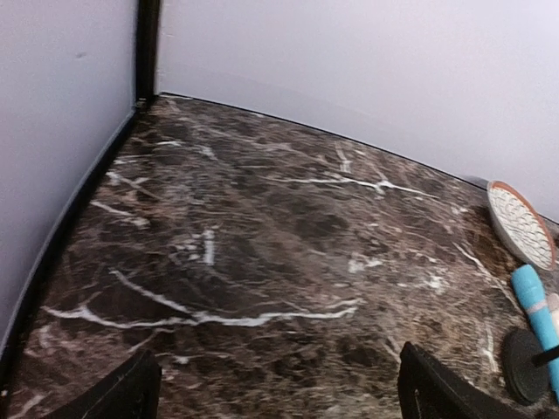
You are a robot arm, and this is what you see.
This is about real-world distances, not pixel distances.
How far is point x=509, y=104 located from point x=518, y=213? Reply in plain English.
About 8.9 inches, straight-line.
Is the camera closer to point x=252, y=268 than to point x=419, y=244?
Yes.
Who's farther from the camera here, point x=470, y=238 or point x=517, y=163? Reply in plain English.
The more distant is point x=517, y=163.
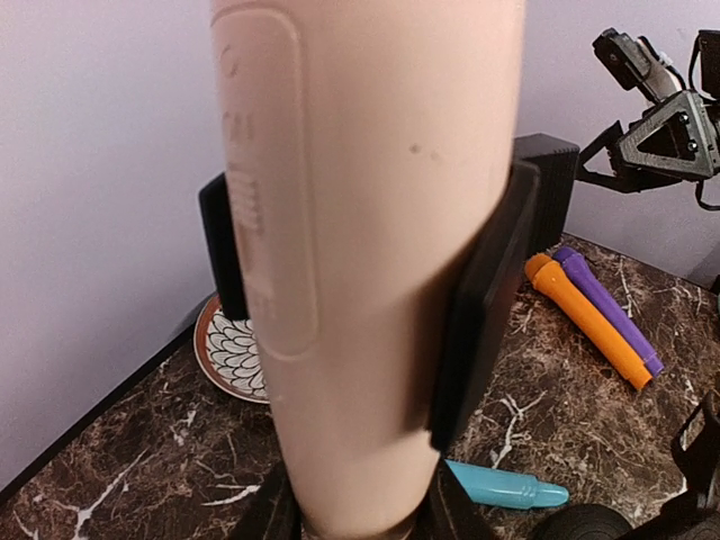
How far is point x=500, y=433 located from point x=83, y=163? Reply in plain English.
About 18.8 inches, straight-line.
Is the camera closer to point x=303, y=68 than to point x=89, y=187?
Yes.
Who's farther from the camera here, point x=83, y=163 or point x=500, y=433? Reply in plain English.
The more distant is point x=500, y=433.
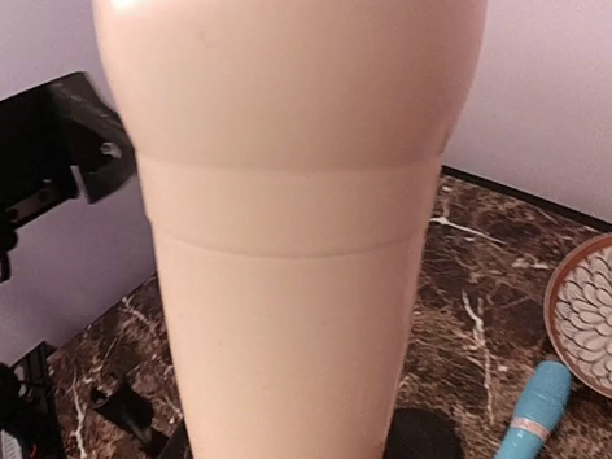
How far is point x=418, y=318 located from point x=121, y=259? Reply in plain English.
About 21.1 inches, straight-line.
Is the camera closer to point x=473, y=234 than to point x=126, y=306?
Yes.
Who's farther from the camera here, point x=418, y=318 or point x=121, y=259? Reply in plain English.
The more distant is point x=121, y=259.
